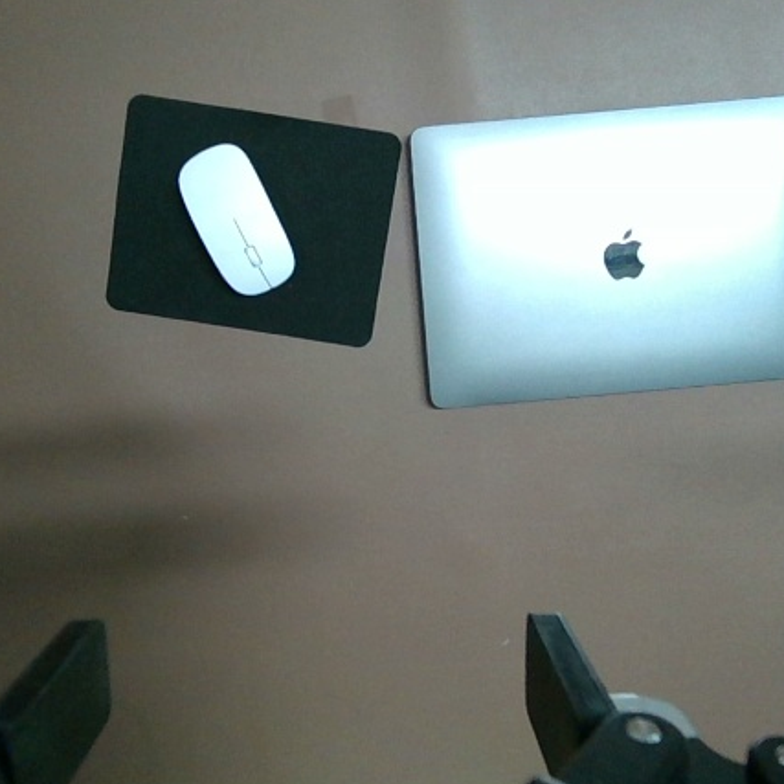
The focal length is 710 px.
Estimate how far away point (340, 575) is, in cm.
57.1
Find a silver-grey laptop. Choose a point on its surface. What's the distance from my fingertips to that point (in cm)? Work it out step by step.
Where the fingertips would meet: pixel (320, 633), depth: about 16.4 cm
Silver-grey laptop: pixel (606, 250), depth: about 53.2 cm
Ahead = object depth - fingertip depth = 53.2 - 16.4 = 36.8 cm
Right of the fingertips: about 19.1 cm
Down from the fingertips: about -14.7 cm
Distance = sqrt(ahead^2 + right^2 + down^2) = sqrt(36.8^2 + 19.1^2 + (-14.7)^2) = 44.0 cm
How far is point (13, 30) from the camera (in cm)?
51.9
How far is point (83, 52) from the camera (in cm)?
52.0
